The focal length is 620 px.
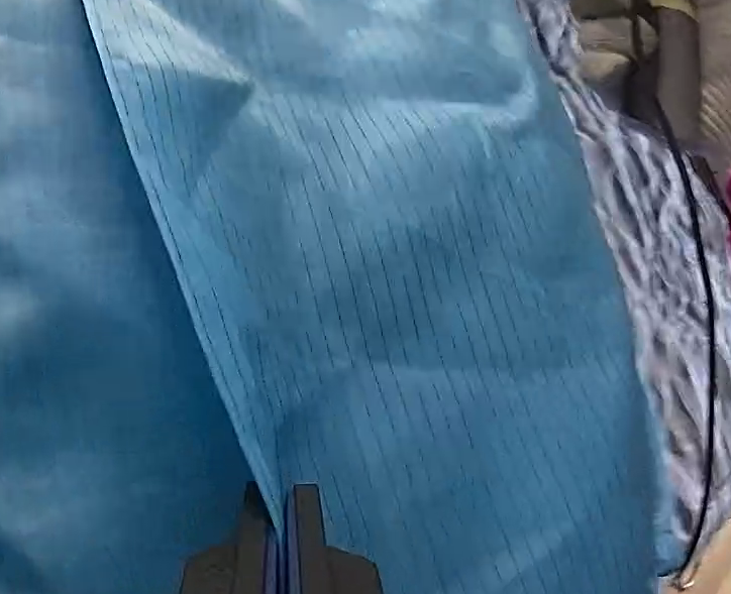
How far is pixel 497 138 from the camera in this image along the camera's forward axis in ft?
0.709

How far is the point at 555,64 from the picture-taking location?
1.287 ft

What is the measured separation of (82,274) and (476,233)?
11.9 centimetres

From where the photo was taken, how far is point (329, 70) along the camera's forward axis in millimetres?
194

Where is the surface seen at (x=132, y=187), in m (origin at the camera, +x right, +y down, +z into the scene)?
(-0.058, -0.029, 0.147)

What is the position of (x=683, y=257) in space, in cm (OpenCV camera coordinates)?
(22.9, -3.2, 40.4)

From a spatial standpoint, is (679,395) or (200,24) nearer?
(200,24)

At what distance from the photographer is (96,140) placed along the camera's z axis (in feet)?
0.477

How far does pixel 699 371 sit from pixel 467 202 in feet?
0.806

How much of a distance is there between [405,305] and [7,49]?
0.132 metres

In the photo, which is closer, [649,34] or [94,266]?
[94,266]

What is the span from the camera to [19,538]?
0.333ft

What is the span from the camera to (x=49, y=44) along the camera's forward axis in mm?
147

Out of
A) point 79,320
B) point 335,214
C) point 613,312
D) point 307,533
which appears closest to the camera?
point 307,533

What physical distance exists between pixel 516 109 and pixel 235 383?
154mm

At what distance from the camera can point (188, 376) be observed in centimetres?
13.8

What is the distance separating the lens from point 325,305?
160 mm

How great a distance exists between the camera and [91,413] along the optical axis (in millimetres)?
121

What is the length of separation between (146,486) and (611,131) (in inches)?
15.21

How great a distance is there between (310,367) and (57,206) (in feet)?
0.241

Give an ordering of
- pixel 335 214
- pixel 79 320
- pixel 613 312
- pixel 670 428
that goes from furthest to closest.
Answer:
1. pixel 670 428
2. pixel 613 312
3. pixel 335 214
4. pixel 79 320

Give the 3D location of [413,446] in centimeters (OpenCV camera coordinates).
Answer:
(1.3, 3.9, 16.0)

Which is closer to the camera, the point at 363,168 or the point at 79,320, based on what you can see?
the point at 79,320
